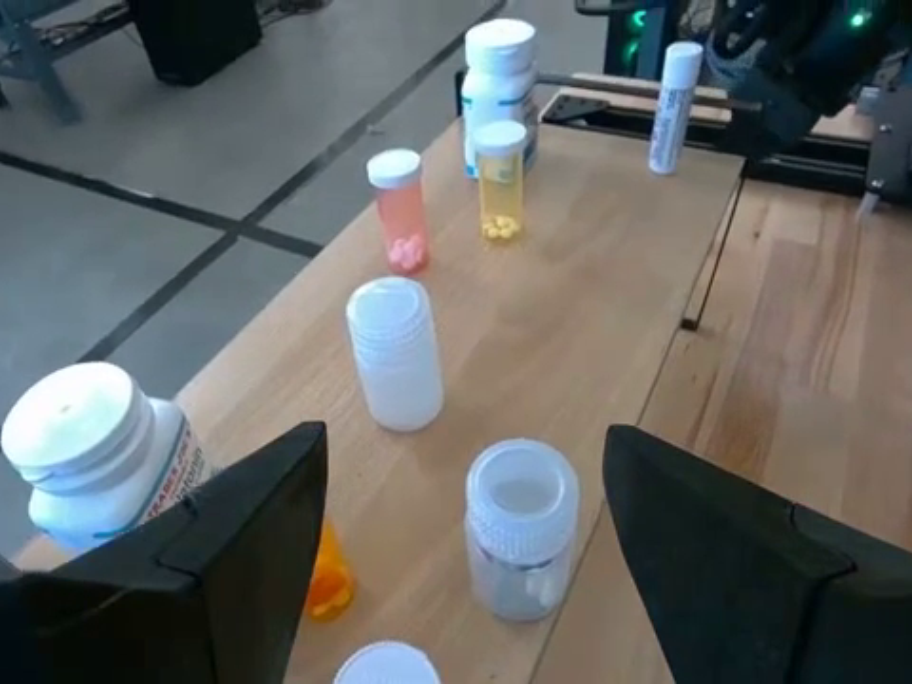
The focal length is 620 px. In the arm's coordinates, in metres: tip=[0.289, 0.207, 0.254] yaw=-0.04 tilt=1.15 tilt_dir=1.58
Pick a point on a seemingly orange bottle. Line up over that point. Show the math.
Seemingly orange bottle: pixel (331, 588)
Where the gripper would land: (503, 681)
Error right in the picture ~ -0.056 m
Error up in the picture ~ 0.030 m
Picture right, in the arm's axes = (cos(yaw), sin(yaw)) = (cos(-0.04), sin(-0.04)) = (0.999, -0.040)
Picture up, in the arm's axes = (-sin(yaw), cos(yaw)) = (0.040, 0.999)
Move = error right * picture right + error up * picture up = -0.056 * (0.999, -0.040) + 0.030 * (0.040, 0.999) = (-0.055, 0.032) m
Target = tip + move = (0.289, 0.207) + (-0.055, 0.032) = (0.234, 0.239) m
Length of the move = sqrt((-0.055)**2 + 0.032**2) = 0.064 m
Lined up already (within 0.02 m)? 0.064 >= 0.02, so no
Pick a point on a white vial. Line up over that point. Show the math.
White vial: pixel (521, 487)
Where the gripper would land: (503, 681)
Error right in the picture ~ 0.010 m
Error up in the picture ~ 0.029 m
Picture right, in the arm's axes = (cos(yaw), sin(yaw)) = (cos(-0.04), sin(-0.04)) = (0.999, -0.040)
Picture up, in the arm's axes = (-sin(yaw), cos(yaw)) = (0.040, 0.999)
Move = error right * picture right + error up * picture up = 0.010 * (0.999, -0.040) + 0.029 * (0.040, 0.999) = (0.011, 0.029) m
Target = tip + move = (0.289, 0.207) + (0.011, 0.029) = (0.300, 0.236) m
Length of the move = sqrt(0.011**2 + 0.029**2) = 0.031 m
Lined up already (within 0.02 m)? 0.031 >= 0.02, so no
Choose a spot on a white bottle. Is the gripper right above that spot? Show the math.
White bottle: pixel (99, 443)
Where the gripper would land: (503, 681)
Error right in the picture ~ -0.107 m
Error up in the picture ~ 0.041 m
Picture right, in the arm's axes = (cos(yaw), sin(yaw)) = (cos(-0.04), sin(-0.04)) = (0.999, -0.040)
Picture up, in the arm's axes = (-sin(yaw), cos(yaw)) = (0.040, 0.999)
Move = error right * picture right + error up * picture up = -0.107 * (0.999, -0.040) + 0.041 * (0.040, 0.999) = (-0.105, 0.045) m
Target = tip + move = (0.289, 0.207) + (-0.105, 0.045) = (0.184, 0.252) m
Length of the move = sqrt((-0.105)**2 + 0.045**2) = 0.114 m
Lined up (within 0.02 m)? 0.114 >= 0.02, so no
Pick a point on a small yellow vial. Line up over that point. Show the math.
Small yellow vial: pixel (500, 139)
Where the gripper would land: (503, 681)
Error right in the picture ~ 0.024 m
Error up in the picture ~ 0.234 m
Picture right, in the arm's axes = (cos(yaw), sin(yaw)) = (cos(-0.04), sin(-0.04)) = (0.999, -0.040)
Picture up, in the arm's axes = (-sin(yaw), cos(yaw)) = (0.040, 0.999)
Move = error right * picture right + error up * picture up = 0.024 * (0.999, -0.040) + 0.234 * (0.040, 0.999) = (0.033, 0.233) m
Target = tip + move = (0.289, 0.207) + (0.033, 0.233) = (0.322, 0.440) m
Length of the move = sqrt(0.033**2 + 0.233**2) = 0.235 m
Lined up already (within 0.02 m)? 0.235 >= 0.02, so no
